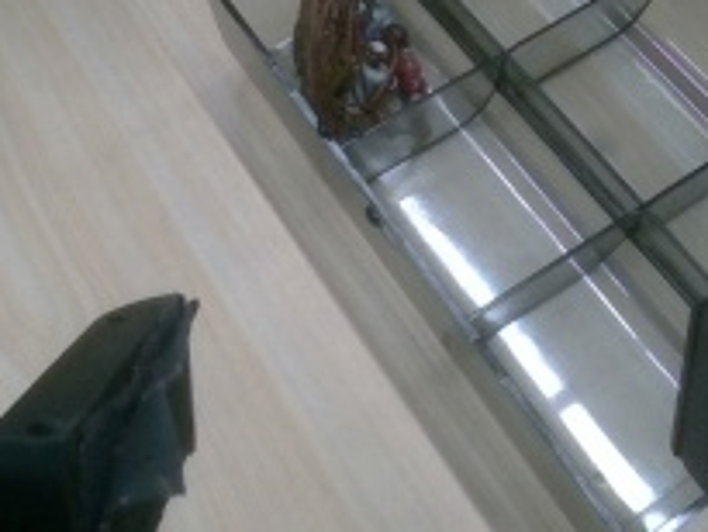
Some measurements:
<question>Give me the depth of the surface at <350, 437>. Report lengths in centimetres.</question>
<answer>Close to 19.7 cm.</answer>
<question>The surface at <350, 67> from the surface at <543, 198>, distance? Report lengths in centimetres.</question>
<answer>Close to 6.7 cm.</answer>
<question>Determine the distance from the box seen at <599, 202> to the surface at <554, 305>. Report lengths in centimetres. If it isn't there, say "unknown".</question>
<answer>About 3.4 cm apart.</answer>
